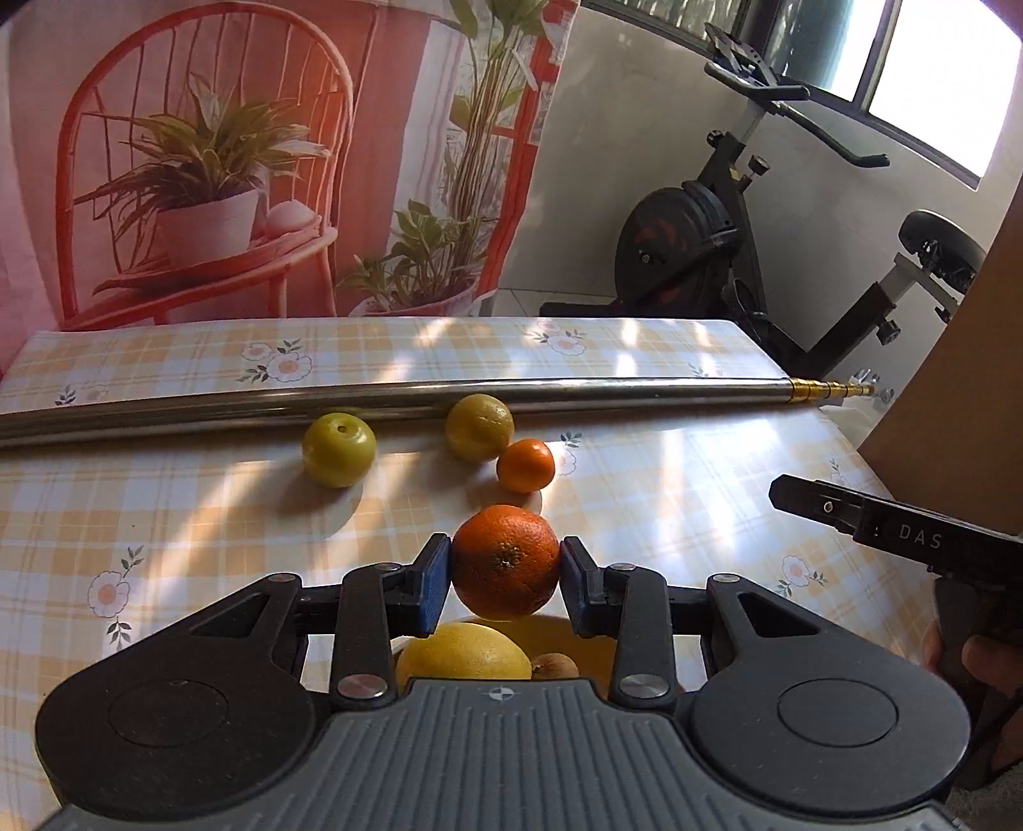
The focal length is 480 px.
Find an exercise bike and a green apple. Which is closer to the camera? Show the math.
Exercise bike: at (687, 249), depth: about 114.4 cm
Green apple: at (339, 442), depth: about 26.9 cm
Comparison: 26.9 < 114.4
Answer: green apple
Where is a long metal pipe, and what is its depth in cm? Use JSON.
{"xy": [410, 399], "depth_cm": 33.0}
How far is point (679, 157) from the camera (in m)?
1.309
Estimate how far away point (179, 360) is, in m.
0.339
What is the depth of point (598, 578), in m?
0.109
